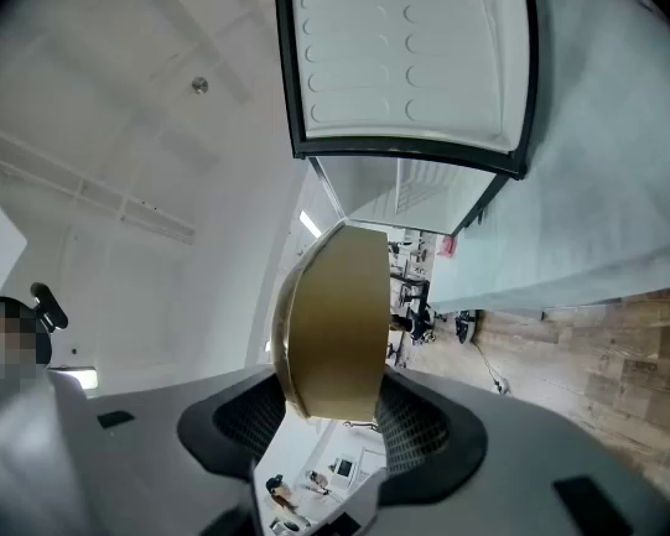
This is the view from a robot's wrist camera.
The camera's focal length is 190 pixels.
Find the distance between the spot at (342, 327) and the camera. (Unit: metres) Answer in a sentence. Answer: Seen from the camera, the spot at (342, 327) lies at a depth of 0.082 m.
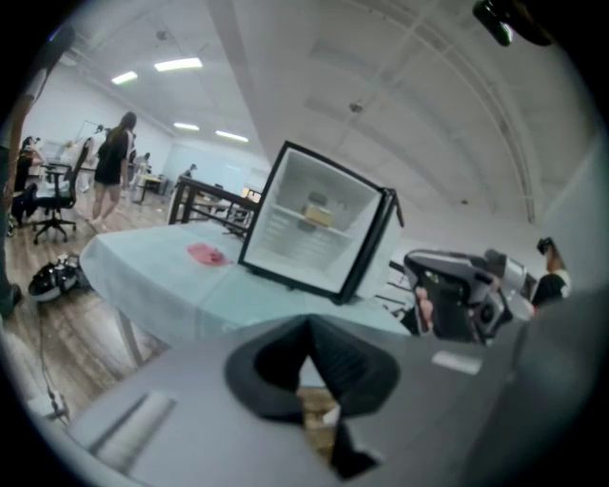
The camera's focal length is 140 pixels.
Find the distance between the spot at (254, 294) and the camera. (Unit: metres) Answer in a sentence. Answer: Seen from the camera, the spot at (254, 294) lies at a depth of 0.385 m.
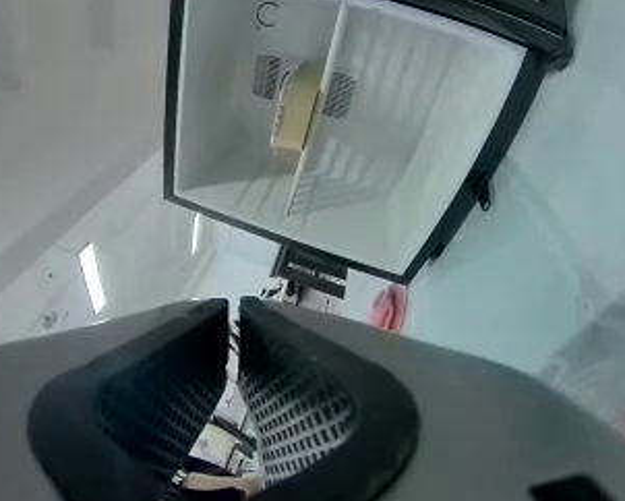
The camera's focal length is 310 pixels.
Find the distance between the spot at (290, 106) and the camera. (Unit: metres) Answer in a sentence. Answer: Seen from the camera, the spot at (290, 106) lies at a depth of 0.378 m.
